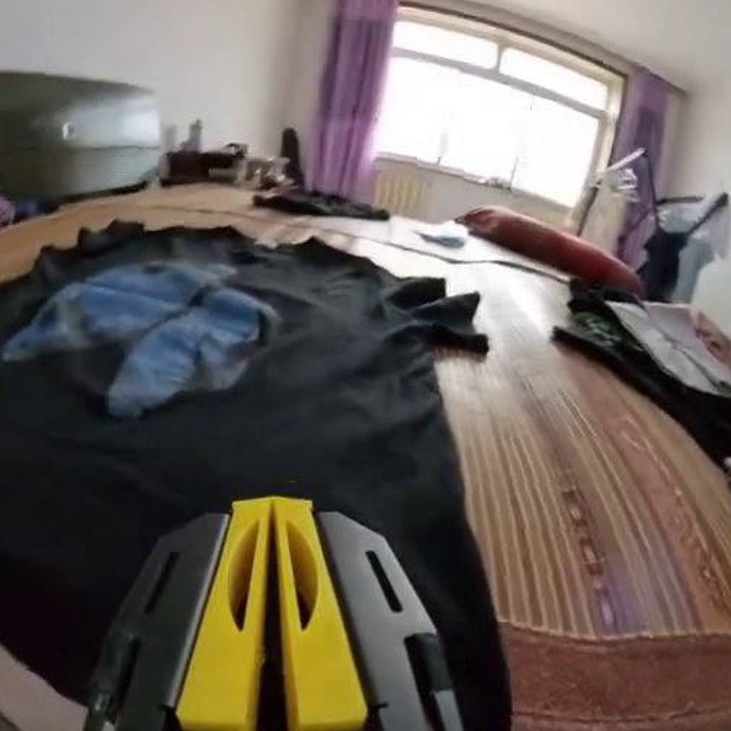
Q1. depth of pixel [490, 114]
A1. Pixel [490, 114] sits about 421.0 cm away.

